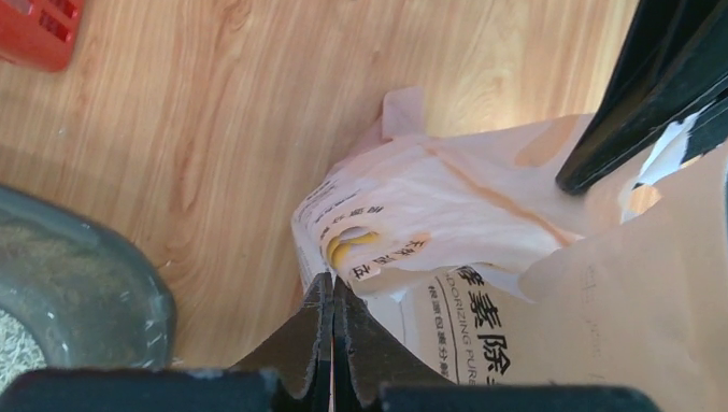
From the lens, the point at (347, 258) is about 5.3 inches away.
The depth at the point at (26, 240) is 8.0 inches.
The point at (717, 65) has a depth from the camera of 4.6 inches.
Between the point at (280, 82) and the point at (709, 148), the greater distance from the camera belongs to the point at (280, 82).
The depth of the point at (245, 100) is 12.4 inches.
The distance from the point at (347, 258) to the point at (709, 148) is 4.0 inches.
